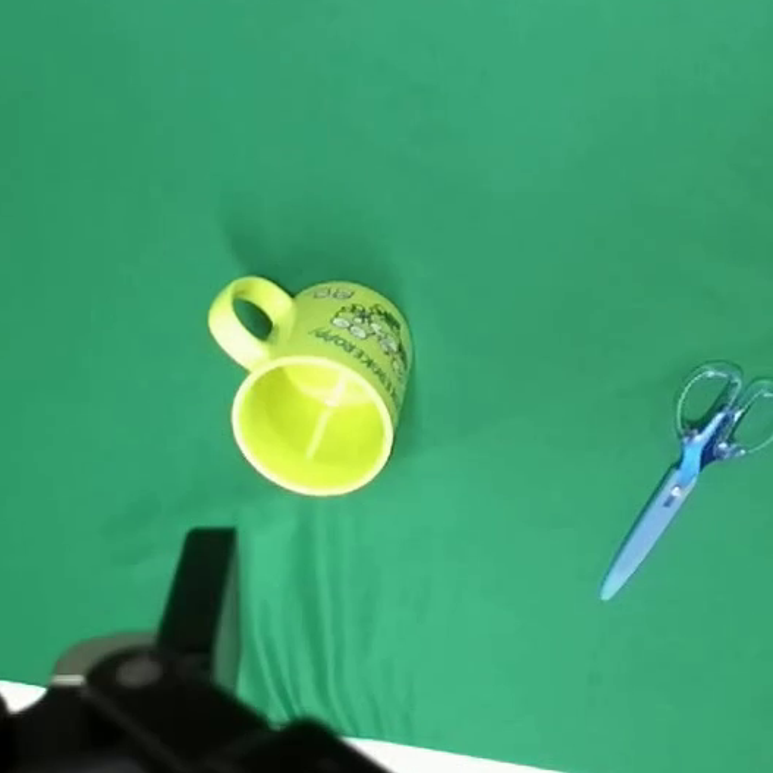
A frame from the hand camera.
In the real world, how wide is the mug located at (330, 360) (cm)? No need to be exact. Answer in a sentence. Width-wise, the mug located at (330, 360) comes in at 9 cm.
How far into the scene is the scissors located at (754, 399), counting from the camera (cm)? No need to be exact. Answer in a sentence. The camera is separated from the scissors located at (754, 399) by 62 cm.
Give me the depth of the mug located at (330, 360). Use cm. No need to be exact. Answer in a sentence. From where the picture was taken, the mug located at (330, 360) is about 57 cm away.
